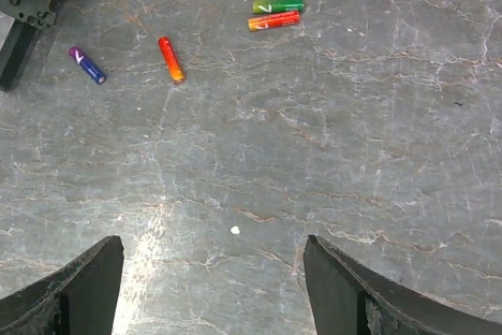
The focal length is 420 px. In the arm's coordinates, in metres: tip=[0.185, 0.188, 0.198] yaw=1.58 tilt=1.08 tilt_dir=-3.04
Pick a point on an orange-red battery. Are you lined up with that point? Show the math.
Orange-red battery: at (280, 18)
Where the gripper would land, going straight down: (254, 264)
Offset right in the picture ~ 0.030 m
Offset up in the picture ~ 0.203 m
Picture right, in the arm's axes = (cos(yaw), sin(yaw)) = (cos(1.58), sin(1.58)) = (-0.009, 1.000)
Picture up, in the arm's axes = (-sin(yaw), cos(yaw)) = (-1.000, -0.009)
Move = offset right * picture right + offset up * picture up = 0.030 * (-0.009, 1.000) + 0.203 * (-1.000, -0.009) = (-0.203, 0.028) m
New position = tip + move = (0.185, 0.188) + (-0.203, 0.028) = (-0.018, 0.216) m
Distance to move = sqrt((-0.203)**2 + 0.028**2) = 0.205 m
Lined up (within 0.02 m)? 0.205 >= 0.02, so no
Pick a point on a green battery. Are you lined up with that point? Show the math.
Green battery: at (261, 6)
Where the gripper would land, going straight down: (254, 264)
Offset right in the picture ~ 0.014 m
Offset up in the picture ~ 0.216 m
Picture right, in the arm's axes = (cos(yaw), sin(yaw)) = (cos(1.58), sin(1.58)) = (-0.009, 1.000)
Picture up, in the arm's axes = (-sin(yaw), cos(yaw)) = (-1.000, -0.009)
Move = offset right * picture right + offset up * picture up = 0.014 * (-0.009, 1.000) + 0.216 * (-1.000, -0.009) = (-0.216, 0.012) m
New position = tip + move = (0.185, 0.188) + (-0.216, 0.012) = (-0.031, 0.200) m
Distance to move = sqrt((-0.216)**2 + 0.012**2) = 0.216 m
Lined up (within 0.02 m)? 0.216 >= 0.02, so no
